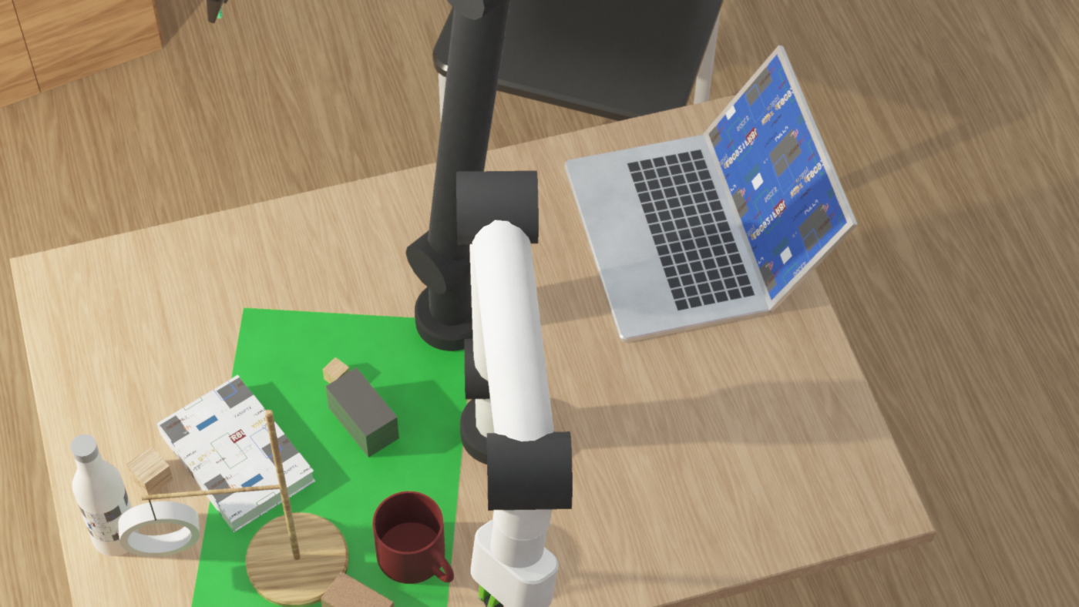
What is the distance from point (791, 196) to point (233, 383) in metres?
0.797

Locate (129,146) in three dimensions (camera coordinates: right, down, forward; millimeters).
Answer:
(-790, -303, 3797)

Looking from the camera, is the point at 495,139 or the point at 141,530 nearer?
the point at 141,530

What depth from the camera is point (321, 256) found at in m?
2.762

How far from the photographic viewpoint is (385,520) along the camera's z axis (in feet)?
8.172

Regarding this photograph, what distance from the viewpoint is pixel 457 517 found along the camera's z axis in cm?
253.7

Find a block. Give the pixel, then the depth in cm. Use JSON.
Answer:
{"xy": [334, 370], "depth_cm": 262.8}

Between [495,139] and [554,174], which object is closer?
[554,174]

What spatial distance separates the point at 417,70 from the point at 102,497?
1709 mm

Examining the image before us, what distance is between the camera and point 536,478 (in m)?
1.908

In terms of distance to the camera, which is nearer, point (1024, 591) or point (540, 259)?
point (540, 259)

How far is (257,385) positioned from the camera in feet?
8.670

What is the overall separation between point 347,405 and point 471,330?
208 millimetres

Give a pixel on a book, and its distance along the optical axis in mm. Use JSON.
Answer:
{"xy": [233, 451], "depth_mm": 2553}

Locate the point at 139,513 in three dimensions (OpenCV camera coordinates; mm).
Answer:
(-479, 252, 2359)

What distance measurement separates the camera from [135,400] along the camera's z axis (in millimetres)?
2628

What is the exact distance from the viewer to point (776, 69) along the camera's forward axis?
275.1 centimetres

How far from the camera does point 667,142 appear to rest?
2869mm

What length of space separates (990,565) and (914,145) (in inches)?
35.55
